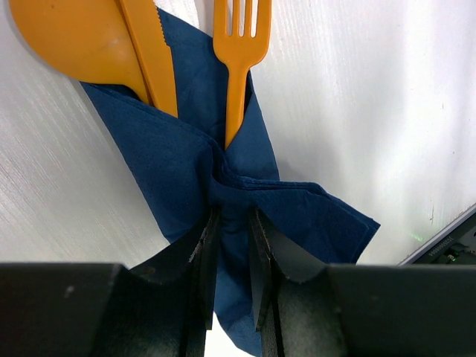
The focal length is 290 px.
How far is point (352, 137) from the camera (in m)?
0.19
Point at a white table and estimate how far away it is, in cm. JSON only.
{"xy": [357, 89], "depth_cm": 17.4}
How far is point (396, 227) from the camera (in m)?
0.25
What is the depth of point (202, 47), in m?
0.12
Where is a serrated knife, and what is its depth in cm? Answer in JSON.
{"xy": [147, 44], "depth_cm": 10.6}
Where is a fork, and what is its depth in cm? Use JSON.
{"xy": [242, 37], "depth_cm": 12.0}
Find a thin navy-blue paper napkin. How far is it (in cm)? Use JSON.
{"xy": [170, 156], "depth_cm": 12.7}
